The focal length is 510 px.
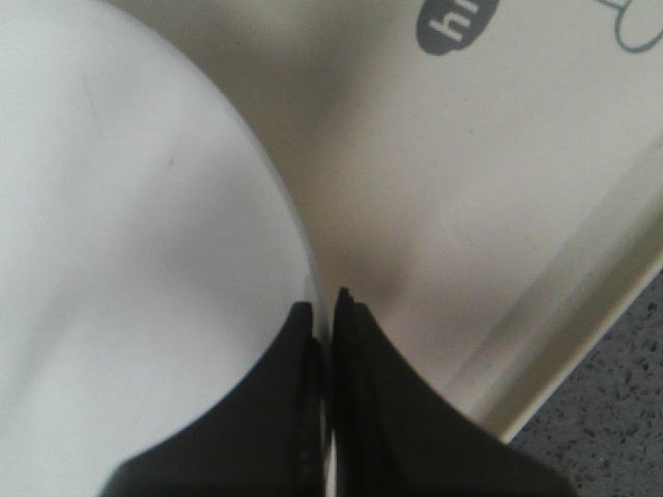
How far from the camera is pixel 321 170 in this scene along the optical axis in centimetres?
14.9

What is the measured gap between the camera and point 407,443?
65 millimetres

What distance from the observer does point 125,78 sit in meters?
0.147

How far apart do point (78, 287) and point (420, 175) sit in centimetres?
11.2

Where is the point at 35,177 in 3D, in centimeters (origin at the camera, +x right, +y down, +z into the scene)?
(-9.1, -1.5, 15.7)

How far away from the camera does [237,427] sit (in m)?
0.069

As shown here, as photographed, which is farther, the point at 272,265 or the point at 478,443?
the point at 272,265

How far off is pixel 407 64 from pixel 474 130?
2.7 cm

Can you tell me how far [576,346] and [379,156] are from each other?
7.9cm

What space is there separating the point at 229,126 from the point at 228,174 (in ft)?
0.045

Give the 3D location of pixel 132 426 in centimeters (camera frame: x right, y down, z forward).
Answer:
(-6.4, 6.4, 16.3)

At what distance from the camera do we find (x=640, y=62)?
0.142 m

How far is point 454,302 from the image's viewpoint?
0.152 m

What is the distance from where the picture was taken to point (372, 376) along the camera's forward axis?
0.085 metres

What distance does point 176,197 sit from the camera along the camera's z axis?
15.2 cm

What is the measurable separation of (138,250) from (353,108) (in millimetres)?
79

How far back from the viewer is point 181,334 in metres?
0.158

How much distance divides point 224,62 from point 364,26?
4.1 centimetres

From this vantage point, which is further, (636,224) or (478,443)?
(636,224)

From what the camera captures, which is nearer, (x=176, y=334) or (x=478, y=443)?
(x=478, y=443)

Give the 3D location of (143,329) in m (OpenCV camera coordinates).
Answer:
(-0.059, 0.033, 0.160)
